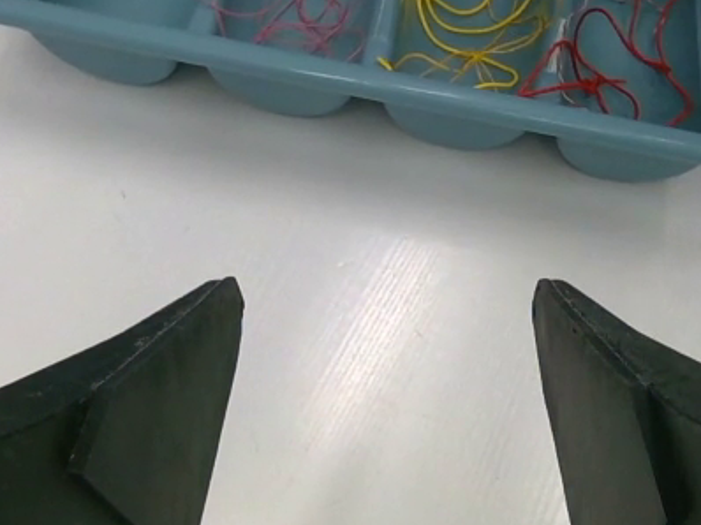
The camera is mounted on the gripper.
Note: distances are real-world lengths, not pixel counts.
The spot at pixel (x=363, y=154) and the spot at pixel (x=22, y=268): distance? Reply in plain English. Answer: approx 9.1 in
distance camera the spot at pixel (x=22, y=268)
Reply in plain English. Answer: The spot at pixel (x=22, y=268) sits about 17.6 in away.
Camera distance of the spot at pixel (x=307, y=34)? Reply in plain English. Answer: Roughly 20.2 in.
how much behind the spot at pixel (x=590, y=365) is the spot at pixel (x=201, y=245)
Reply in plain English. Answer: My estimate is 14.0 in.
please estimate depth for the spot at pixel (x=363, y=154)
Reply in plain English. Answer: It's 19.3 in away.
